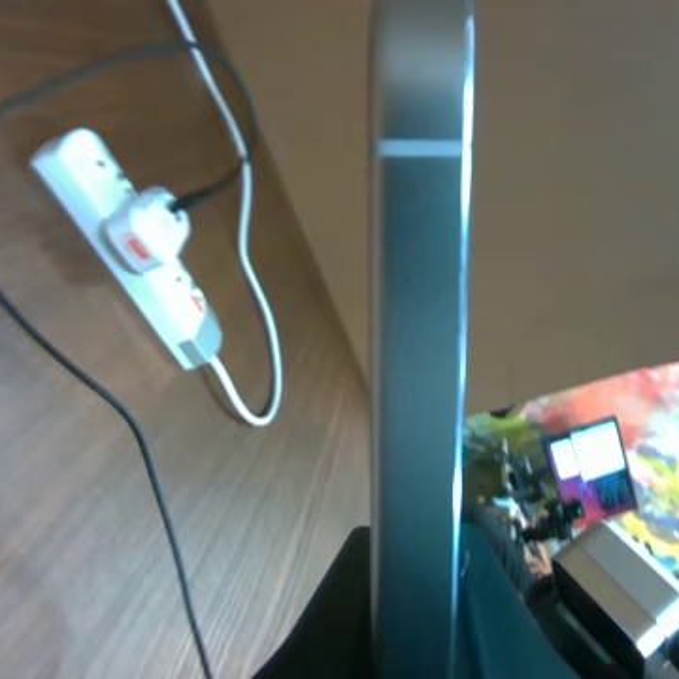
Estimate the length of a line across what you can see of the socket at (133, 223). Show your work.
Actual span ≈ 20.3 cm
Edges: (67, 133), (220, 341)
Span in pixels = √((220 − 67)² + (341 − 133)²) = 258 px
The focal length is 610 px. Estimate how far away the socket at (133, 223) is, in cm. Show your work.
Depth = focal length × actual span / span in pixels = 610 × 20.3 / 258 = 48.0 cm
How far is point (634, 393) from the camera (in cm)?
251.8
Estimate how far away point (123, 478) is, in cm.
42.8
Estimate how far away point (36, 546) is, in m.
0.347
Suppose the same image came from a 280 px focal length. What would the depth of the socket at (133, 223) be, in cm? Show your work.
Depth = focal length × actual span / span in pixels = 280 × 20.3 / 258 = 22.0 cm
